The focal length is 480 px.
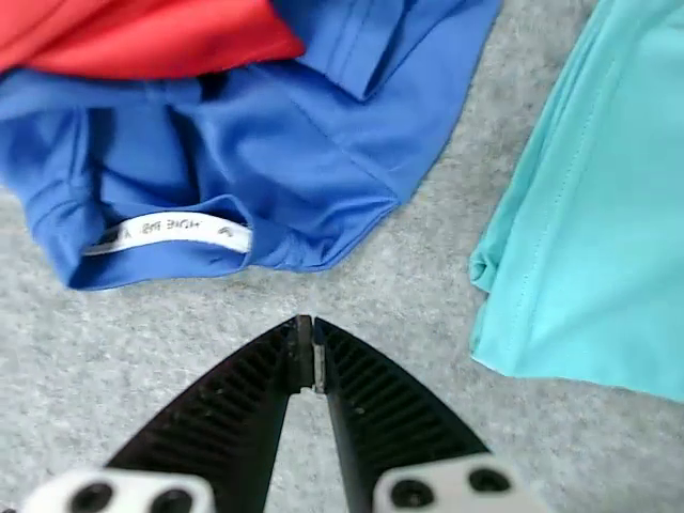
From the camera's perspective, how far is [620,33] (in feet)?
0.531

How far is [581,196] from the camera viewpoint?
17.4 centimetres

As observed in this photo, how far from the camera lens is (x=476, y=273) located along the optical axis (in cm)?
19.5

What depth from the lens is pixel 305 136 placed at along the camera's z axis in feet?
0.582

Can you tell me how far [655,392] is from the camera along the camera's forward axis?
196 mm

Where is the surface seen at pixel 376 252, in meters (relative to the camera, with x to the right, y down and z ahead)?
(0.020, 0.001, 0.202)

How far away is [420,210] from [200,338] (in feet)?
0.369

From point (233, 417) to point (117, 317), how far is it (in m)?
0.146

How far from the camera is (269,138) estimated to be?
177mm

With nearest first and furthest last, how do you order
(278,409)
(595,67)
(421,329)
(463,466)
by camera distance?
(463,466), (278,409), (595,67), (421,329)

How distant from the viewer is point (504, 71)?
0.578 ft

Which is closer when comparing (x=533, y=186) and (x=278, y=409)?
(x=278, y=409)

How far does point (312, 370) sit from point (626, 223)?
0.427 feet

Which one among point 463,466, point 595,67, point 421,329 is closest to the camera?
point 463,466

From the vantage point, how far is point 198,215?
171mm

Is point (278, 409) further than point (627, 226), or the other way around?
point (627, 226)

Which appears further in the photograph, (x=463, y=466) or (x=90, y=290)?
(x=90, y=290)

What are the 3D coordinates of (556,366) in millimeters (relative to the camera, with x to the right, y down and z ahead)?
(90, 46, 193)

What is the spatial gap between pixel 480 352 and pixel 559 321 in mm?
32

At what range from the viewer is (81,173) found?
0.524 ft

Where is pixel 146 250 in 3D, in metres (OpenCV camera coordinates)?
(-0.067, 0.000, 0.180)

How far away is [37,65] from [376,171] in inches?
4.40
